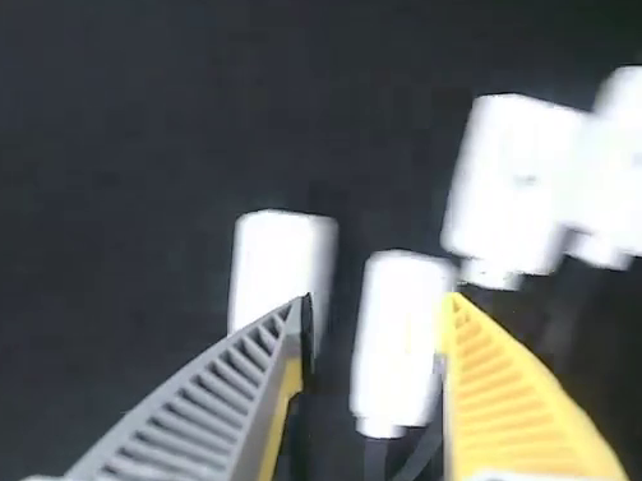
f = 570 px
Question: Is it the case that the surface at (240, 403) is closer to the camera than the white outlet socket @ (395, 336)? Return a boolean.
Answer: true

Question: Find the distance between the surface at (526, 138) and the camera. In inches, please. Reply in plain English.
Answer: Relative to the camera, the surface at (526, 138) sits at a depth of 7.2in.

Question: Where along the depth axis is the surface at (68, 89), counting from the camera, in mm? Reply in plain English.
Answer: Looking through the camera, the surface at (68, 89) is about 242mm away.

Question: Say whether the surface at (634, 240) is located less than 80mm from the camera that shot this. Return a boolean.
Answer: false

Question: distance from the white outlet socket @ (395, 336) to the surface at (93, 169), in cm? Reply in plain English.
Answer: As the crow flies, the white outlet socket @ (395, 336) to the surface at (93, 169) is 14.3cm.

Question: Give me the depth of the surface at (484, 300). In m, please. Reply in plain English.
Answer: The z-distance from the camera to the surface at (484, 300) is 0.201m.

